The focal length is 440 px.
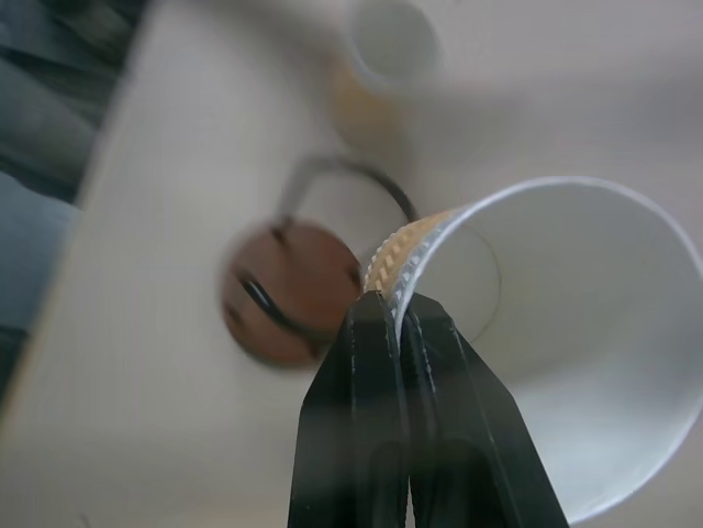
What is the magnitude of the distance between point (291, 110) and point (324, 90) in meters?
0.04

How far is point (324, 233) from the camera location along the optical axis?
0.31 meters

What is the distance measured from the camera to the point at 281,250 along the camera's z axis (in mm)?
304

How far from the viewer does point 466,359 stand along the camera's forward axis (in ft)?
0.23

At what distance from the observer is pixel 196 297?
292mm

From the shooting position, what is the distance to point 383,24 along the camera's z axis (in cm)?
30.1

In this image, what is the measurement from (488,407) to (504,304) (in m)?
0.10

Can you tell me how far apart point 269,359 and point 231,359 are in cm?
2.5

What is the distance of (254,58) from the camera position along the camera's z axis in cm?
35.2

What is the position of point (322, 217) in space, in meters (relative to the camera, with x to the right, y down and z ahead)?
(-0.017, -0.036, 0.333)

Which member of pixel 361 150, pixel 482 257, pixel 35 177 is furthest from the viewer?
pixel 35 177

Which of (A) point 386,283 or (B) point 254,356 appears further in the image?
(B) point 254,356

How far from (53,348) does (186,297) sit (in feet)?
0.27

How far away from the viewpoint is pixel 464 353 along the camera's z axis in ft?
0.23

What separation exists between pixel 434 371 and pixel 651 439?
0.200 ft

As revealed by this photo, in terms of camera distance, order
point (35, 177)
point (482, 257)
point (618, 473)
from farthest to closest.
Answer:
point (35, 177) → point (482, 257) → point (618, 473)

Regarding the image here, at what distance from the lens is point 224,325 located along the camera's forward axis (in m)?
0.29

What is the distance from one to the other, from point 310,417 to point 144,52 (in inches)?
13.89

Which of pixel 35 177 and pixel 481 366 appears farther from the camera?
pixel 35 177

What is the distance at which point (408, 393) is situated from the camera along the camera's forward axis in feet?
0.22

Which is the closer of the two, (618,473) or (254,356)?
(618,473)

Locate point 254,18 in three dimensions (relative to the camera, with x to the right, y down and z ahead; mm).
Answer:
(-75, -207, 361)

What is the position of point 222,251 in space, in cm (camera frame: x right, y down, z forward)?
(-8.5, -0.9, 30.5)
